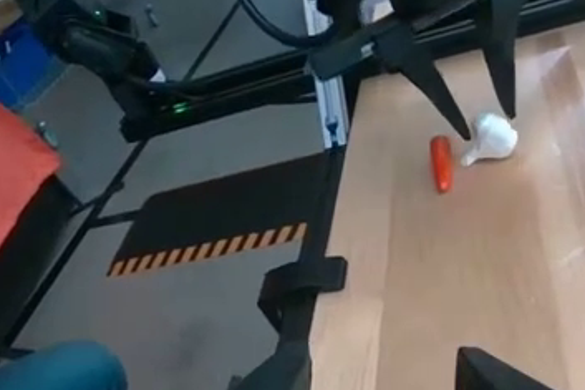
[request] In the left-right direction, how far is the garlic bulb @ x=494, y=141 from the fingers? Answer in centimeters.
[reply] I'd say 9.4 cm to the right.
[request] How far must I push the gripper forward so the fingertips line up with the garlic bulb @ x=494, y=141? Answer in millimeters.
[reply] Around 272 mm to go.
